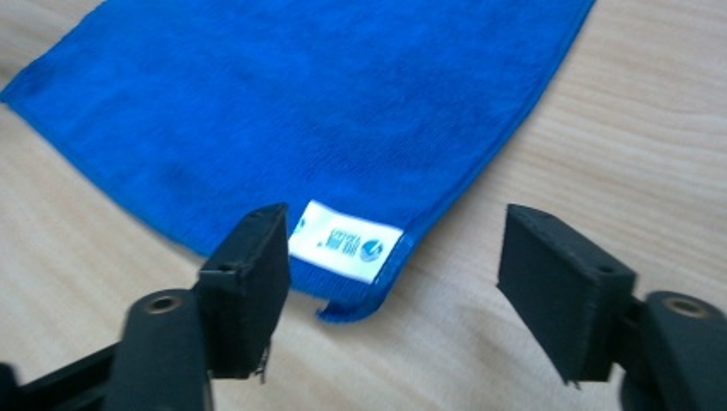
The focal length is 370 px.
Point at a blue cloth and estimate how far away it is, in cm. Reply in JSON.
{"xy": [223, 107], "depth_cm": 21.2}
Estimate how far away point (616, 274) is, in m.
0.064
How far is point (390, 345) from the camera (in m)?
0.137
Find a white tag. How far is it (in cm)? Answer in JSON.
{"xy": [343, 244], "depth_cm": 13.6}
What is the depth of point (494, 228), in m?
0.152
